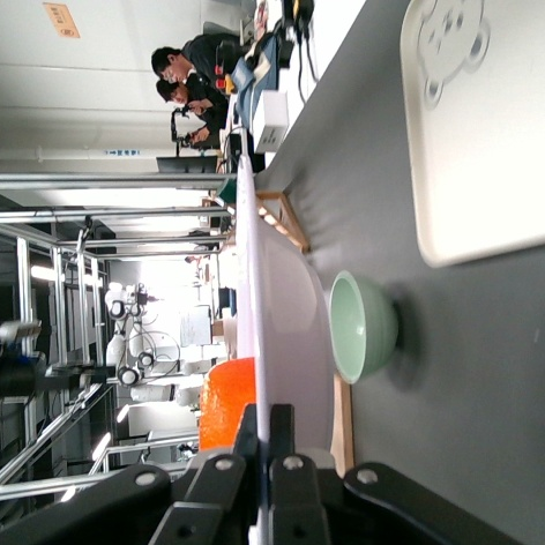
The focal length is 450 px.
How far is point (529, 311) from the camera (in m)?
0.320
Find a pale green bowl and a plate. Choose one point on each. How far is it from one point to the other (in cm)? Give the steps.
Pale green bowl: at (372, 337), depth ≈ 49.5 cm
Plate: at (531, 106), depth ≈ 30.6 cm
Gap in the image plane ≈ 19.9 cm
Depth gap = 49.5 − 30.6 = 18.9 cm
Total distance = √(gap in the image plane² + depth gap²) = √(19.9² + 18.9²) = 27.4 cm
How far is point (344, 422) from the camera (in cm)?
71.9
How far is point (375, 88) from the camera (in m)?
0.566
